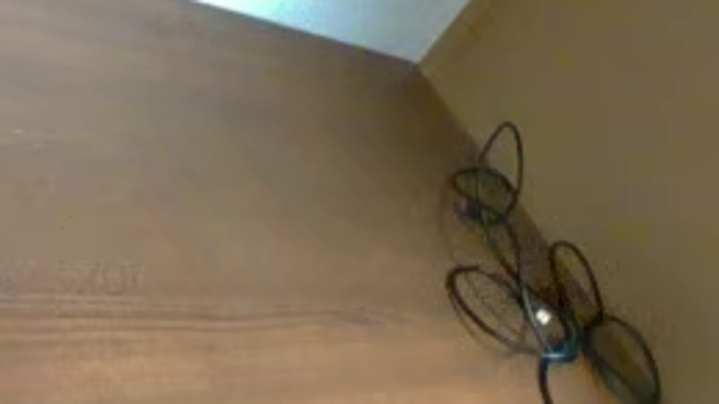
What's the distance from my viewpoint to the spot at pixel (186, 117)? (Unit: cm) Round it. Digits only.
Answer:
79
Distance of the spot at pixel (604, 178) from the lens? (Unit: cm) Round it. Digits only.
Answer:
108
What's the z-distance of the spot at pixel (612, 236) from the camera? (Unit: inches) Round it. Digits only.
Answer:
42
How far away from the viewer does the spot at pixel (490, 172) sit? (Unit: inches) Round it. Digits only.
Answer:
45
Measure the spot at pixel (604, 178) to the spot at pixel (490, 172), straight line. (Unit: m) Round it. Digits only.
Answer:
0.14
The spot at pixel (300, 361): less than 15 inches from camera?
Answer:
No
